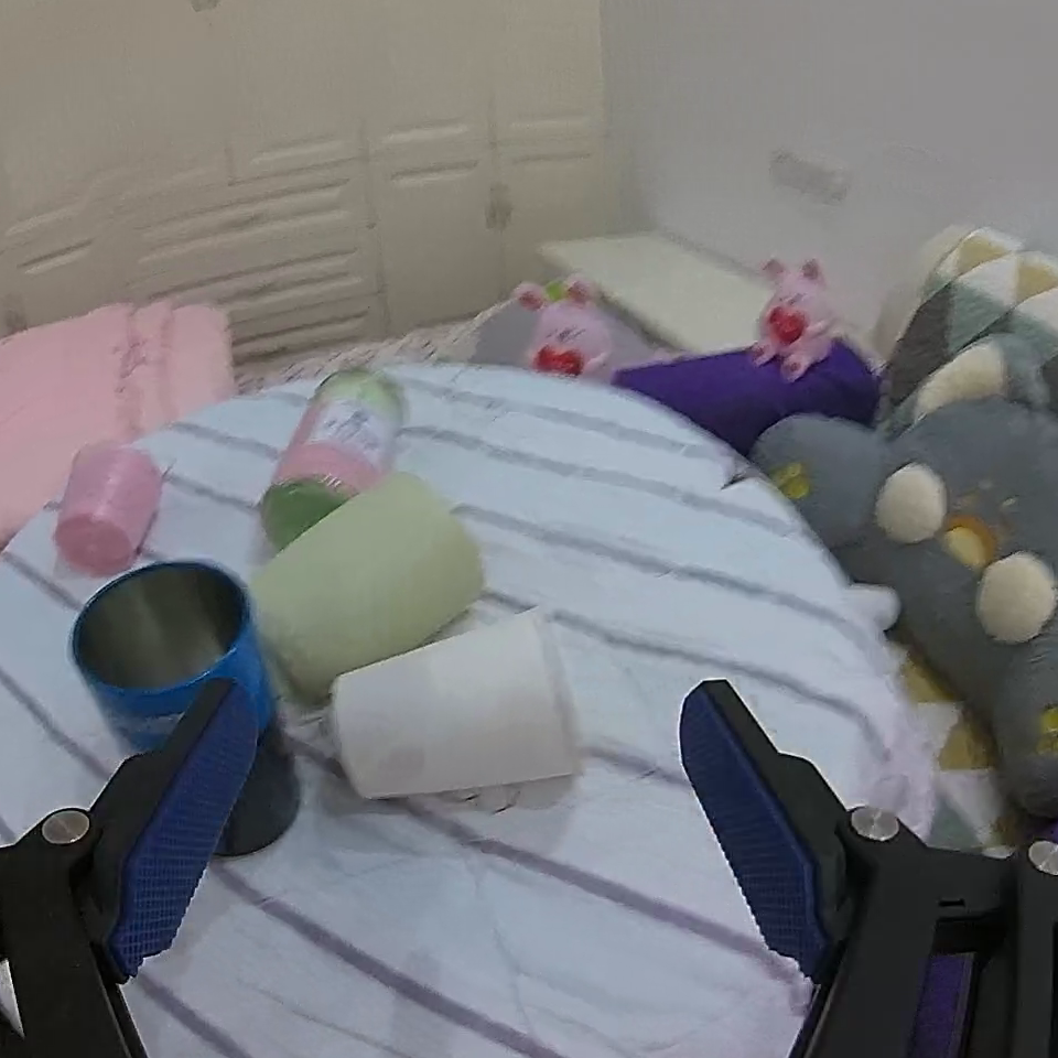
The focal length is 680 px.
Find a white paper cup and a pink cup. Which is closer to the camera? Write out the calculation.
White paper cup: pixel (474, 711), depth ≈ 23.3 cm
Pink cup: pixel (112, 487), depth ≈ 38.2 cm
Comparison: 23.3 < 38.2
Closer to the camera: white paper cup
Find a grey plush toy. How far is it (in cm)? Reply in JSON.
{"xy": [1013, 527], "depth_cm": 54.6}
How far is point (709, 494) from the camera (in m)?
0.410
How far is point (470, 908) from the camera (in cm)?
21.9
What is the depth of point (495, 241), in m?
2.033
